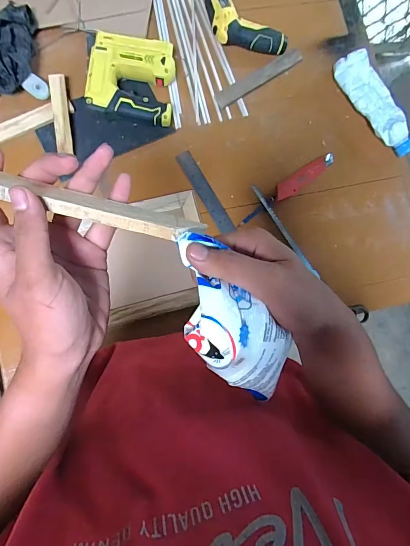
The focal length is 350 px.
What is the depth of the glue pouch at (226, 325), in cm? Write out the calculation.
Edges: (175, 239), (277, 385)
True size ≈ 13.3 cm
Size in pixels = √((277 − 175)² + (385 − 239)²) = 178 px
Depth = focal length × true size / size in pixels = 350 × 13.3 / 178 = 26.2 cm
